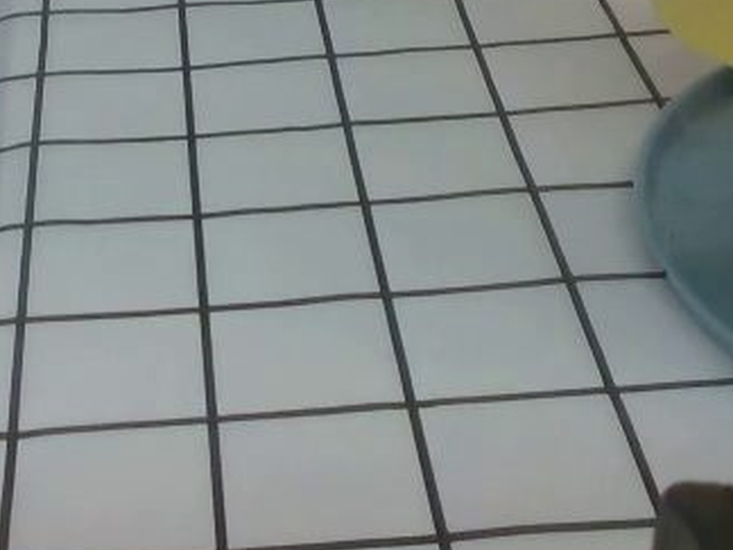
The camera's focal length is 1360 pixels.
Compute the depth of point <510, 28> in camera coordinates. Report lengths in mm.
The camera is 487 mm from point <510, 28>.
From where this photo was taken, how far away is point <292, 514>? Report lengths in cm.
Close to 32.2 cm.
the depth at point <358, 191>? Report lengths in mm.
I'd say 416 mm.
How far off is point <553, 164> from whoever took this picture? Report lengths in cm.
Point <553, 164> sits about 42.7 cm away.
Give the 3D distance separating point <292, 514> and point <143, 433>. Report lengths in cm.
roughly 4.5 cm
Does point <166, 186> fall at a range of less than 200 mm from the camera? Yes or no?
No
